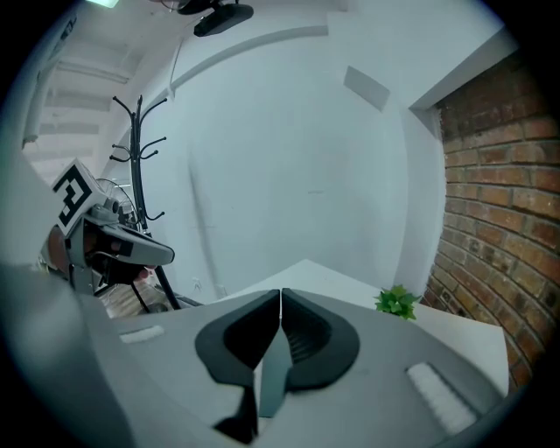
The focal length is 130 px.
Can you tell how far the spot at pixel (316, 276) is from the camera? Approx. 49 cm
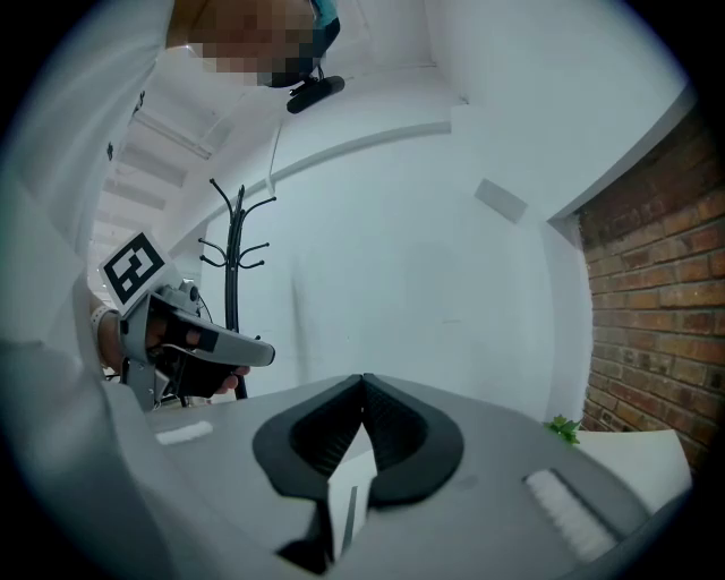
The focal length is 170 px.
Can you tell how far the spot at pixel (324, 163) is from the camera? Approx. 97 cm
